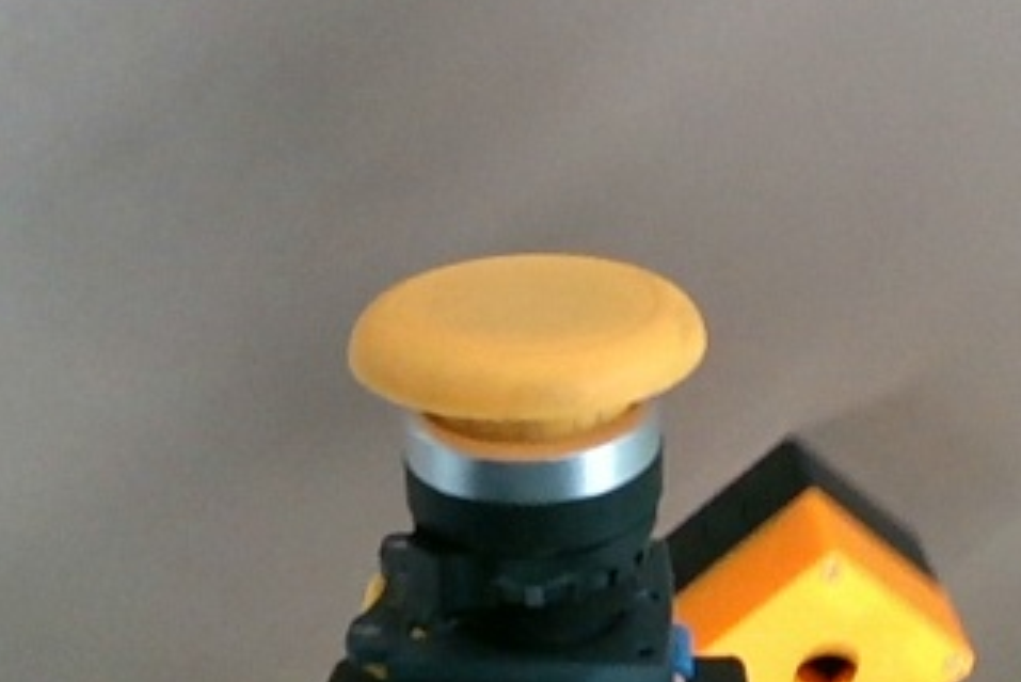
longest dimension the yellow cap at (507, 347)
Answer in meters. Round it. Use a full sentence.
The actual length of the yellow cap at (507, 347) is close to 0.04 meters.
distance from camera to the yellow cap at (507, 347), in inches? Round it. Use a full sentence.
From where the picture was taken, the yellow cap at (507, 347) is about 5 inches away.
